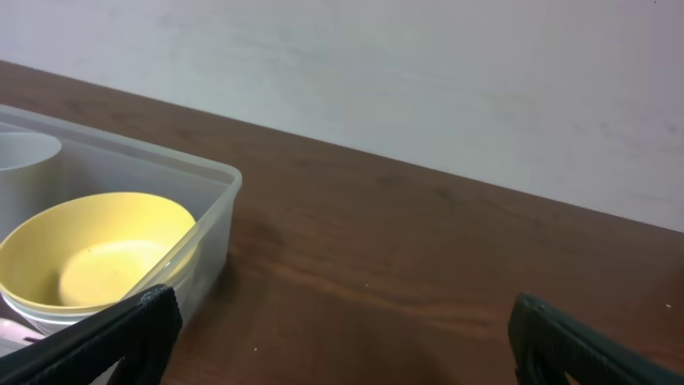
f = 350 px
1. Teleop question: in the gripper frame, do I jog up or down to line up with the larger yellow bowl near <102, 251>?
Move down.
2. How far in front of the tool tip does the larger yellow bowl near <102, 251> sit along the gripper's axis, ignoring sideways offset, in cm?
14.6 cm forward.
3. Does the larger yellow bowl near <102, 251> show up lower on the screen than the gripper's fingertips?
No.
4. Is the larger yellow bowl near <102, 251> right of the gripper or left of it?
Confirmed: left.
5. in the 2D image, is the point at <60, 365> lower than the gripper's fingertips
Yes.
